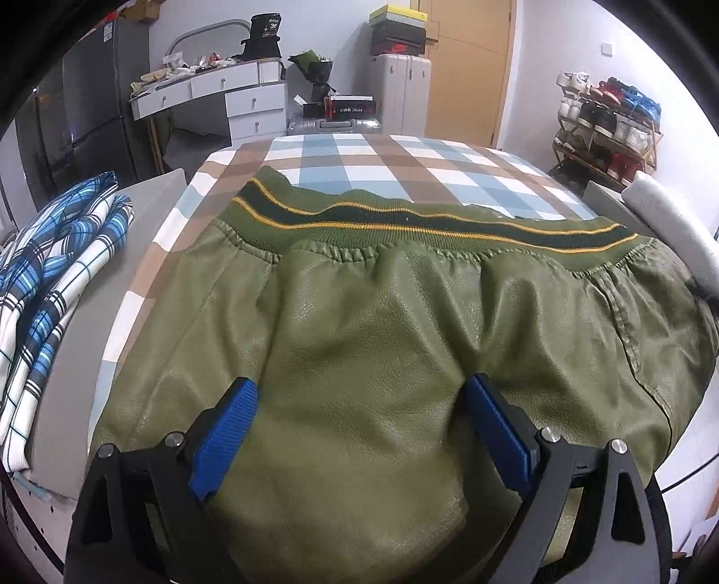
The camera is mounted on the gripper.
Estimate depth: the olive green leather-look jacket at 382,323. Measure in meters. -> about 0.108 m
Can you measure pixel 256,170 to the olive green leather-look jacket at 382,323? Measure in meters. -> about 0.316 m
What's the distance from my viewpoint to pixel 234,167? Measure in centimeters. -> about 32.9 cm
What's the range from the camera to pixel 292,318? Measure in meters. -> about 0.112 m
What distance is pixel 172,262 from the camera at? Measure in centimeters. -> about 18.9 cm
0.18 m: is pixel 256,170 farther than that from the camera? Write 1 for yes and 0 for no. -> 1
